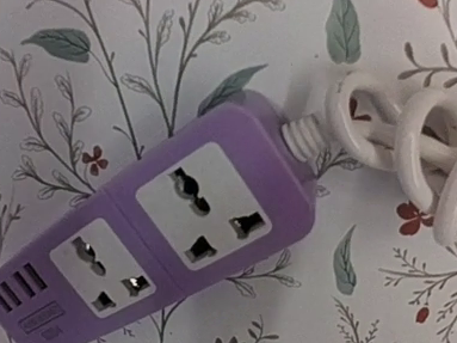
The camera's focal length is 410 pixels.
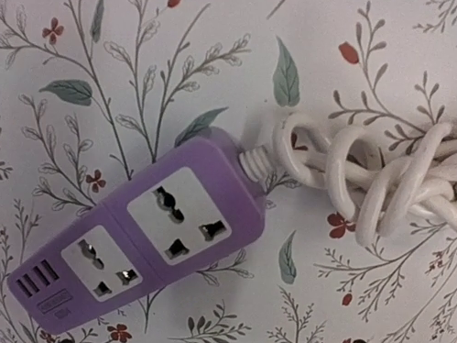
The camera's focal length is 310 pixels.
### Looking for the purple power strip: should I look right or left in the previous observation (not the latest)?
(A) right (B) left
B

